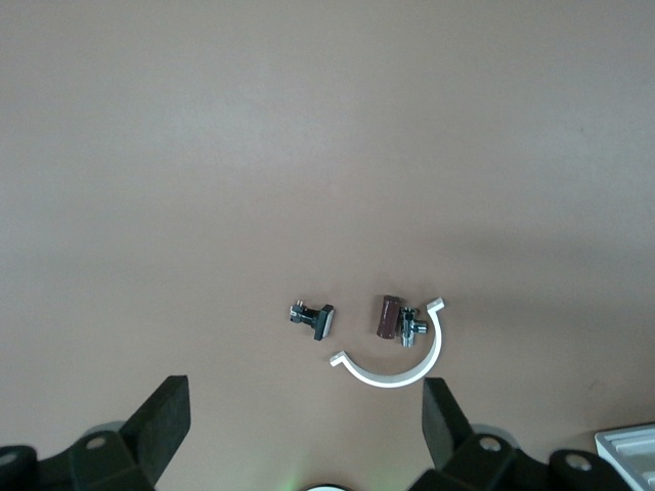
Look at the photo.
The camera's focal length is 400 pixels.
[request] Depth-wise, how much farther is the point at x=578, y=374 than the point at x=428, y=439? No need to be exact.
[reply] The depth gap between the point at x=428, y=439 and the farther point at x=578, y=374 is 46 centimeters.
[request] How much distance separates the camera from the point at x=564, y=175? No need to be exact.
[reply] The camera sees the point at x=564, y=175 at a depth of 56 centimeters.
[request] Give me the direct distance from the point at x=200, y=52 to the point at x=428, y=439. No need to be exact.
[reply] The direct distance between the point at x=200, y=52 and the point at x=428, y=439 works out to 61 centimeters.
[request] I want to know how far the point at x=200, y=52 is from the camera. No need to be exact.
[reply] The point at x=200, y=52 appears at a camera distance of 58 centimeters.
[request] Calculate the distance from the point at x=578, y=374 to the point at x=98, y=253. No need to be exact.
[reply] The point at x=98, y=253 lies at a distance from the point at x=578, y=374 of about 79 centimeters.
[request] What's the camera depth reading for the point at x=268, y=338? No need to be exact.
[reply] From where the picture was taken, the point at x=268, y=338 is about 65 centimeters away.
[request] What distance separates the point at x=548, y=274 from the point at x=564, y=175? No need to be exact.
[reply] A string stretched from the point at x=548, y=274 to the point at x=564, y=175 would measure 14 centimeters.
